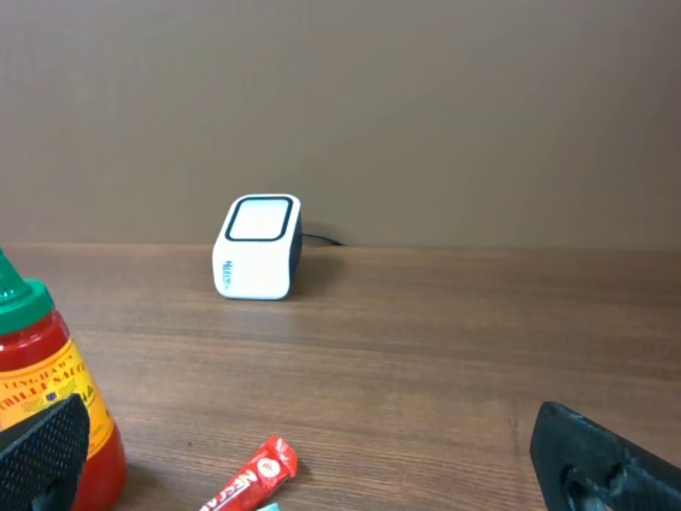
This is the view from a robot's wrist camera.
Q: How much further from the lens than the spot at pixel (185, 305) is the spot at pixel (193, 266)?
A: ~0.094 m.
Q: Guess how far the spot at pixel (88, 207) is from the lens.
A: ~0.687 m.
Q: Estimate the real-world distance between the spot at pixel (460, 305) and the spot at pixel (321, 173).
A: ~0.252 m.
Q: Need the farther of the spot at pixel (460, 305) and the spot at pixel (87, 154) from the camera.
A: The spot at pixel (87, 154).
